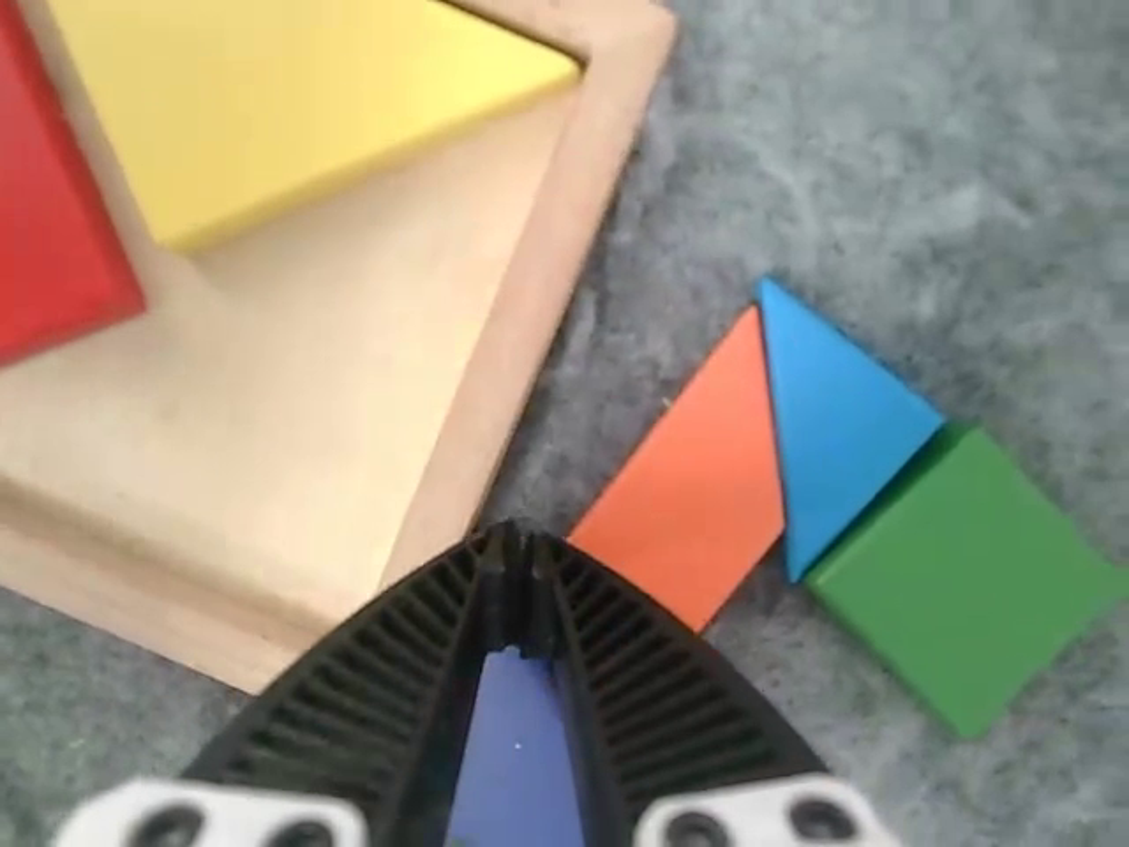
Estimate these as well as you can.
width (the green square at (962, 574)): 3.6 centimeters
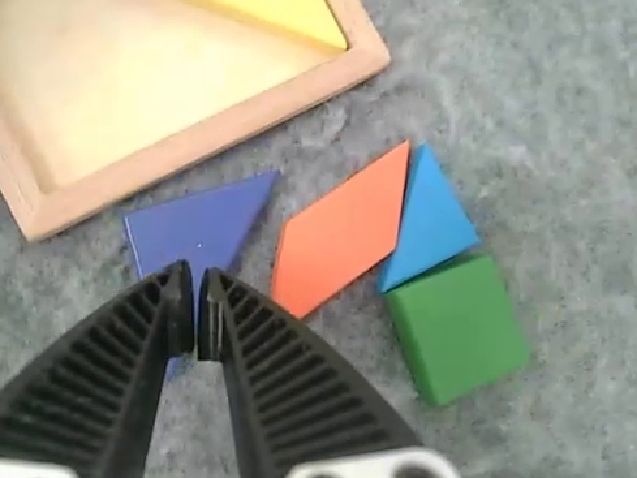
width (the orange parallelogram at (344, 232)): 2.5 centimeters
